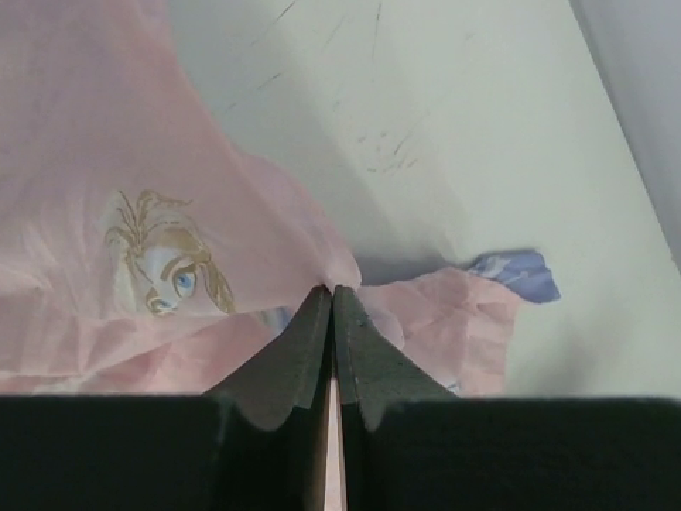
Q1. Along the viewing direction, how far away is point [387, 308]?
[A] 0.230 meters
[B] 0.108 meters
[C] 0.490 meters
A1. C

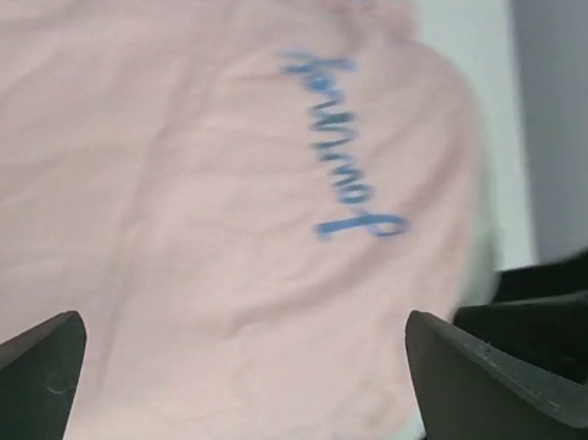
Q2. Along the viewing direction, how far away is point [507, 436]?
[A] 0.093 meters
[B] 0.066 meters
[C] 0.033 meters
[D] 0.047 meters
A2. A

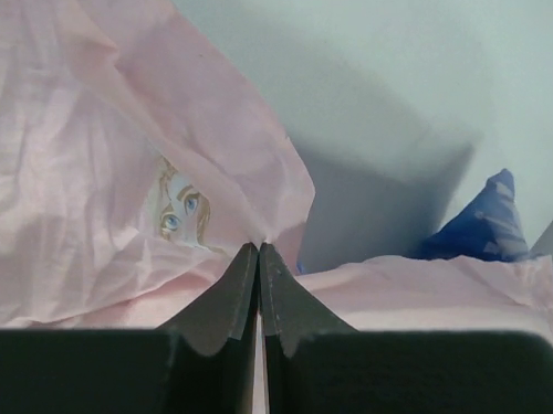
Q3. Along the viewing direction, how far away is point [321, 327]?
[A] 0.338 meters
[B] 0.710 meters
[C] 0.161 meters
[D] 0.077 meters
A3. D

